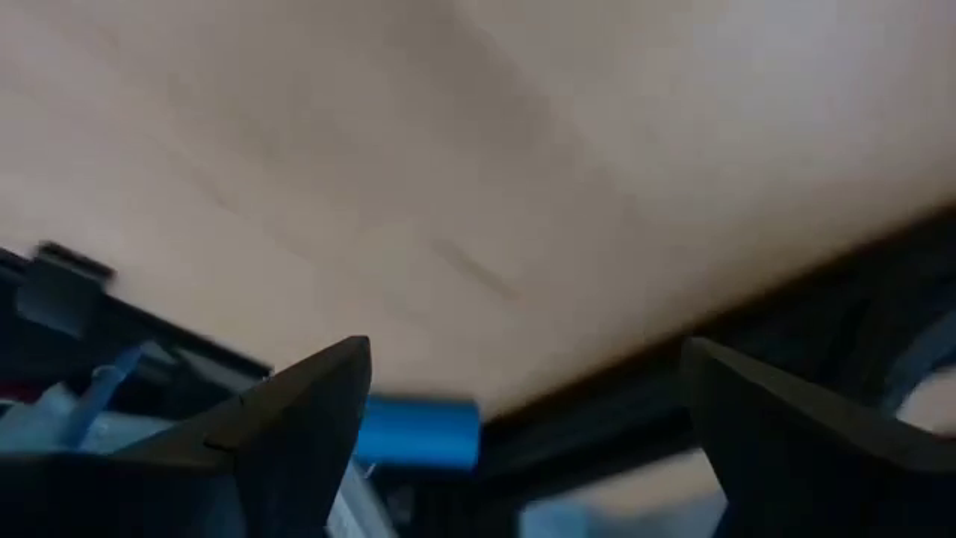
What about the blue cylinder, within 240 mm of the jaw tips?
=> Yep.
